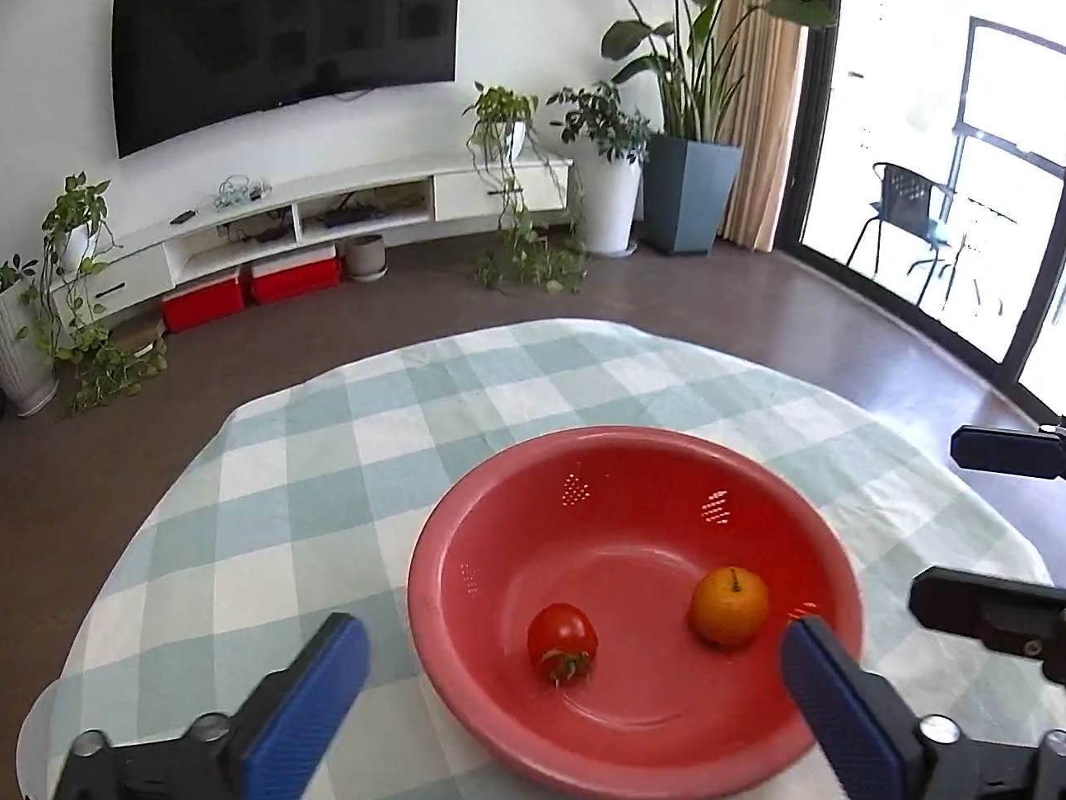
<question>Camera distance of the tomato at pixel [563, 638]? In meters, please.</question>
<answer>0.212 meters from the camera.</answer>
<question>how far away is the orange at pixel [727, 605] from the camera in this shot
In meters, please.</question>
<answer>I'd say 0.227 meters.</answer>
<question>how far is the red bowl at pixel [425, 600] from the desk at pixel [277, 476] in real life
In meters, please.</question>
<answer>Looks like 0.196 meters.</answer>
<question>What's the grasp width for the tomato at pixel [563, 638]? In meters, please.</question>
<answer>0.030 meters or so.</answer>
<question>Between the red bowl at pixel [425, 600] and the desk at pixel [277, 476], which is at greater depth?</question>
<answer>The desk is the farther one.</answer>
